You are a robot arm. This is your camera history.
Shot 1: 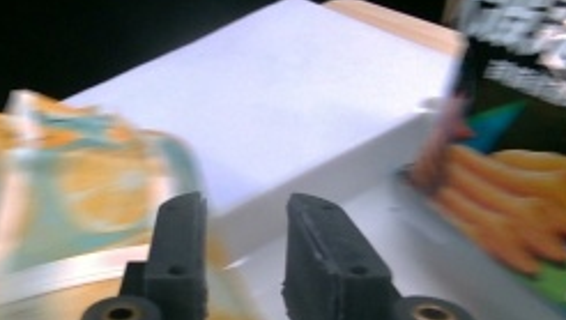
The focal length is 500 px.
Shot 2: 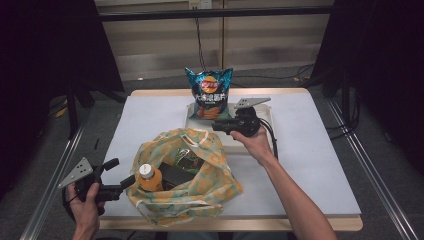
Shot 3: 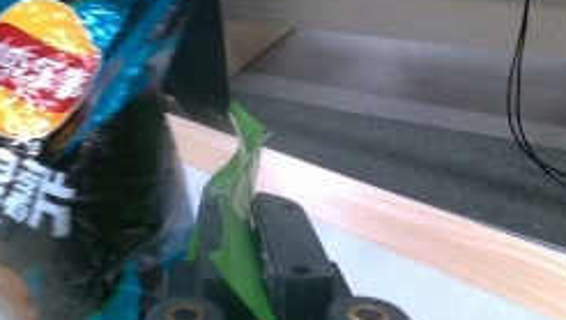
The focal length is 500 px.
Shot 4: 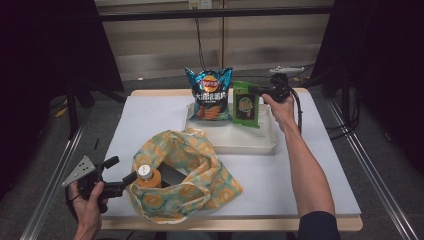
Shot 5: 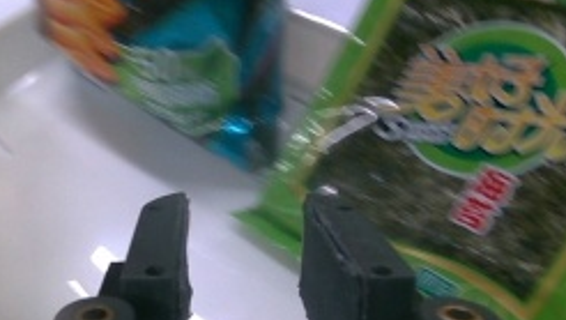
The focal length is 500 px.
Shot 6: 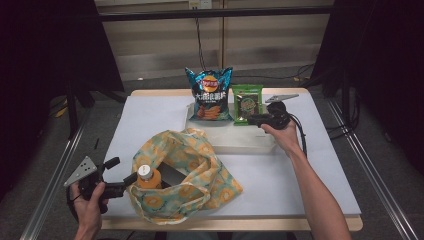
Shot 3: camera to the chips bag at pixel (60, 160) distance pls Roughly 16.2 cm
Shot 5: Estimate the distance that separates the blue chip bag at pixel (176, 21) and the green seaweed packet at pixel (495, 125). Roughly 10.7 cm
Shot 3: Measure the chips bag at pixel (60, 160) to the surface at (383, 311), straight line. Roughly 12.8 cm
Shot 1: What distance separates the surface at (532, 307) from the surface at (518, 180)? Roughly 8.1 cm
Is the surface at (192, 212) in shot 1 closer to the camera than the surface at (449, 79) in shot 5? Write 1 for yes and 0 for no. 1
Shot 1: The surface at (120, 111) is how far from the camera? Roughly 41.5 cm
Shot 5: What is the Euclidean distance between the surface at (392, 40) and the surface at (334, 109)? Roughly 3.0 cm
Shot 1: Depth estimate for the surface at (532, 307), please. Roughly 23.5 cm
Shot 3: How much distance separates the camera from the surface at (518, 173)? Roughly 133.8 cm
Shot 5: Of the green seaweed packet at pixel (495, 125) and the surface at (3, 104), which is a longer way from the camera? The surface at (3, 104)
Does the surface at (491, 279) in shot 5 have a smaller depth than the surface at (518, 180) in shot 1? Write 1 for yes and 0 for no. 1
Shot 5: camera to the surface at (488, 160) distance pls Roughly 16.5 cm
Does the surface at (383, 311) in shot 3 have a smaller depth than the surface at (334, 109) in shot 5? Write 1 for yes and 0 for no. 1
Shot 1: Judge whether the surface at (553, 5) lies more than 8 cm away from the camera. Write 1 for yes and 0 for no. 1
